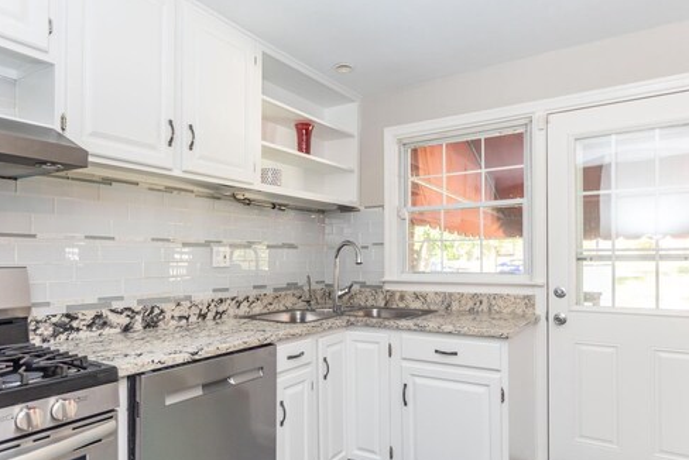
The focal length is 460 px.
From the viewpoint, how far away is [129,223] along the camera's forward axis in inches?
80.9

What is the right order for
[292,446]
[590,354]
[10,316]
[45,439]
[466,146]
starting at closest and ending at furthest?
[45,439] < [10,316] < [292,446] < [590,354] < [466,146]

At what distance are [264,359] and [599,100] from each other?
2.12 meters

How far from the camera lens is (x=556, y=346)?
2467 millimetres

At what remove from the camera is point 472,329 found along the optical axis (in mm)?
2047

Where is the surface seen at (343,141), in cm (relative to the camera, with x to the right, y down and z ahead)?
(0, -61, 325)

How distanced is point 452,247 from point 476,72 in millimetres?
1068

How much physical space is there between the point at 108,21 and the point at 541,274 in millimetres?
2326

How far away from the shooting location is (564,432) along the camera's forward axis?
7.96 feet

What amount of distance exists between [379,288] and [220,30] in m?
1.78

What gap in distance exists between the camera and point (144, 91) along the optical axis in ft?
6.00

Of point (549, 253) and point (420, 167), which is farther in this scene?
point (420, 167)

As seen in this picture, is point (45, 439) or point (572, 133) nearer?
point (45, 439)

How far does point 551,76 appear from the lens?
8.44 ft

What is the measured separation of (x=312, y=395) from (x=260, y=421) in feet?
1.22

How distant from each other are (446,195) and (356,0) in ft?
4.42

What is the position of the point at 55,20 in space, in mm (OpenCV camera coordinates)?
(-952, -690, 1573)

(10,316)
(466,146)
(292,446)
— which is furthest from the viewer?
(466,146)

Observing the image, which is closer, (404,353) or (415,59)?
(404,353)

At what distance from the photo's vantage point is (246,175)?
224 cm

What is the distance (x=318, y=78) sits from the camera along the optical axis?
2.81 metres

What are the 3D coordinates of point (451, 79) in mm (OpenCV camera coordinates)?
(661, -927, 2890)

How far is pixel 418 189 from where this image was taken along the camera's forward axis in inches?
122
